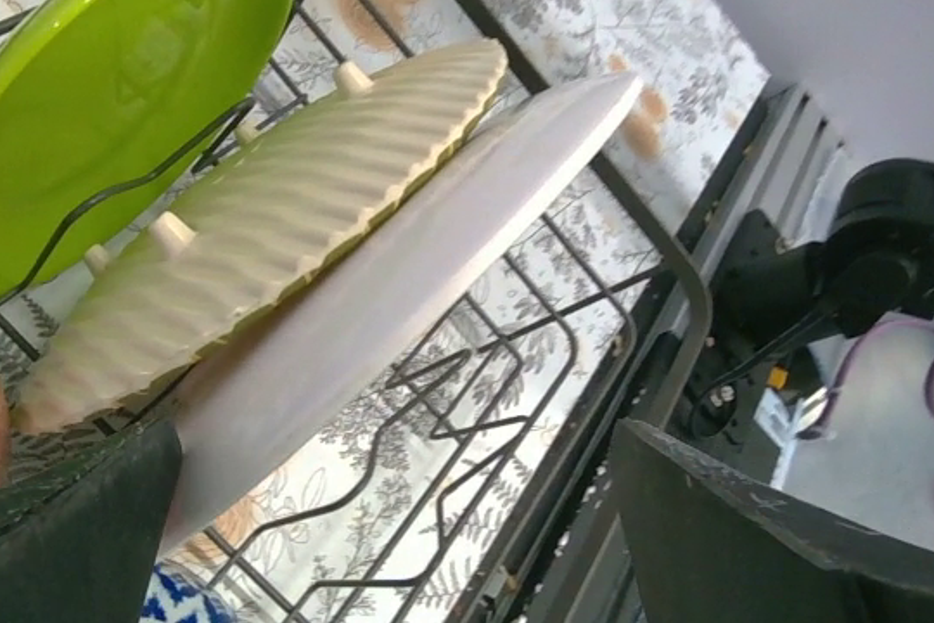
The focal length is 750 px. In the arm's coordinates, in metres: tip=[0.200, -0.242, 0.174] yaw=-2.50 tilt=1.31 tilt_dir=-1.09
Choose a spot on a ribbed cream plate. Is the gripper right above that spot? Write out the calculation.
Ribbed cream plate: at (317, 179)
Going straight down, the gripper lands at: (169, 537)
Offset right in the picture ~ -0.018 m, after correcting for the viewing angle (in raw pixels, the point is right of the landing spot)
Offset up in the picture ~ 0.056 m
Picture right, in the arm's axes = (cos(yaw), sin(yaw)) = (cos(-2.50), sin(-2.50)) = (-0.801, -0.598)
Picture up, in the arm's axes = (-sin(yaw), cos(yaw)) = (0.598, -0.801)
Move = offset right * picture right + offset up * picture up = -0.018 * (-0.801, -0.598) + 0.056 * (0.598, -0.801) = (0.048, -0.034) m
Goal = tip + move = (0.200, -0.242) + (0.048, -0.034) = (0.248, -0.276) m
Distance to move = sqrt(0.048**2 + (-0.034)**2) = 0.059 m
Lined up (within 0.02 m)? 0.059 >= 0.02, so no
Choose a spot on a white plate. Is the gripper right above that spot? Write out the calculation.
White plate: at (265, 391)
Going straight down, the gripper lands at: (169, 537)
Offset right in the picture ~ -0.027 m, after correcting for the viewing angle (in raw pixels, the point is right of the landing spot)
Offset up in the picture ~ 0.004 m
Picture right, in the arm's axes = (cos(yaw), sin(yaw)) = (cos(-2.50), sin(-2.50)) = (-0.801, -0.598)
Picture up, in the arm's axes = (-sin(yaw), cos(yaw)) = (0.598, -0.801)
Move = offset right * picture right + offset up * picture up = -0.027 * (-0.801, -0.598) + 0.004 * (0.598, -0.801) = (0.024, 0.013) m
Goal = tip + move = (0.200, -0.242) + (0.024, 0.013) = (0.224, -0.229) m
Distance to move = sqrt(0.024**2 + 0.013**2) = 0.027 m
Lined up (within 0.02 m)? 0.027 >= 0.02, so no
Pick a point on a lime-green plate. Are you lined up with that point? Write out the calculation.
Lime-green plate: at (139, 54)
Going straight down, the gripper lands at: (169, 537)
Offset right in the picture ~ -0.053 m
Offset up in the picture ~ 0.116 m
Picture right, in the arm's axes = (cos(yaw), sin(yaw)) = (cos(-2.50), sin(-2.50)) = (-0.801, -0.598)
Picture up, in the arm's axes = (-sin(yaw), cos(yaw)) = (0.598, -0.801)
Move = offset right * picture right + offset up * picture up = -0.053 * (-0.801, -0.598) + 0.116 * (0.598, -0.801) = (0.112, -0.061) m
Goal = tip + move = (0.200, -0.242) + (0.112, -0.061) = (0.312, -0.303) m
Distance to move = sqrt(0.112**2 + (-0.061)**2) = 0.128 m
Lined up (within 0.02 m)? 0.128 >= 0.02, so no
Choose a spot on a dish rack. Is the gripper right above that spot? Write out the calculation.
Dish rack: at (443, 378)
Going straight down, the gripper lands at: (169, 537)
Offset right in the picture ~ 0.119 m
Offset up in the picture ~ 0.084 m
Picture right, in the arm's axes = (cos(yaw), sin(yaw)) = (cos(-2.50), sin(-2.50)) = (-0.801, -0.598)
Picture up, in the arm's axes = (-sin(yaw), cos(yaw)) = (0.598, -0.801)
Move = offset right * picture right + offset up * picture up = 0.119 * (-0.801, -0.598) + 0.084 * (0.598, -0.801) = (-0.045, -0.138) m
Goal = tip + move = (0.200, -0.242) + (-0.045, -0.138) = (0.155, -0.380) m
Distance to move = sqrt((-0.045)**2 + (-0.138)**2) = 0.145 m
Lined up (within 0.02 m)? 0.145 >= 0.02, so no
